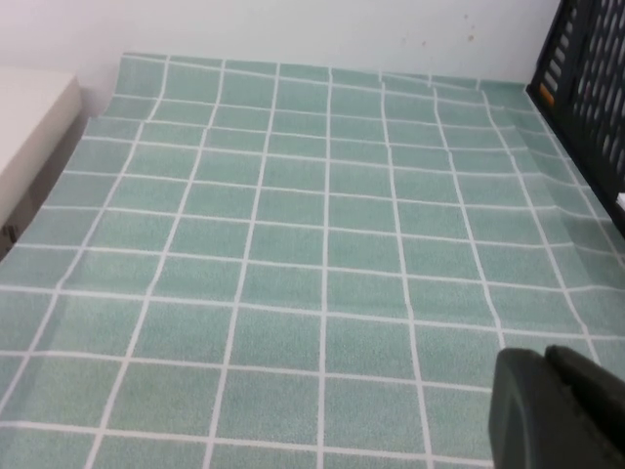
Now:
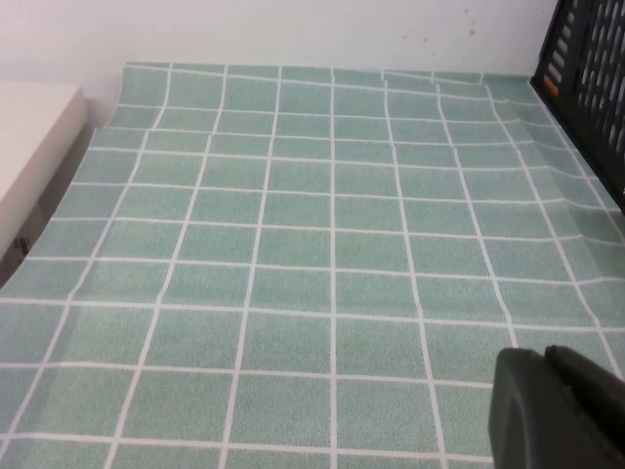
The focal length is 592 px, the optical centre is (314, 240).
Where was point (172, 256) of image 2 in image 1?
[163, 249]
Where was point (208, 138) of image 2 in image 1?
[203, 132]
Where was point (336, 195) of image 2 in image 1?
[330, 194]
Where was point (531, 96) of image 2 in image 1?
[527, 103]
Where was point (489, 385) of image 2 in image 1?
[479, 387]
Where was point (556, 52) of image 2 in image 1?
[553, 61]
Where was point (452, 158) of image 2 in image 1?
[447, 162]
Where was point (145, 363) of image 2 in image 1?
[133, 355]
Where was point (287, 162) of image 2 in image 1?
[282, 159]
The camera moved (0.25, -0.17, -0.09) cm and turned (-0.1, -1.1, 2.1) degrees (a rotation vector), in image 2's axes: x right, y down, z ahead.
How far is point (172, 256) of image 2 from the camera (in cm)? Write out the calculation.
Same point in image 1: (163, 249)
Lens distortion: small
Without the rotation = (163, 249) rotated by (0.1, 1.1, -2.1) degrees = (175, 253)
Disparity in x = 175 - 172 = 3 px, too small to triangulate
Estimated depth ≈ 38.4 cm
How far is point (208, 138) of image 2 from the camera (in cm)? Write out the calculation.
Same point in image 1: (203, 132)
Lens distortion: small
Without the rotation = (203, 132) rotated by (0.1, 1.1, -2.1) degrees = (211, 135)
Disparity in x = 211 - 208 = 3 px, too small to triangulate
Estimated depth ≈ 49.8 cm
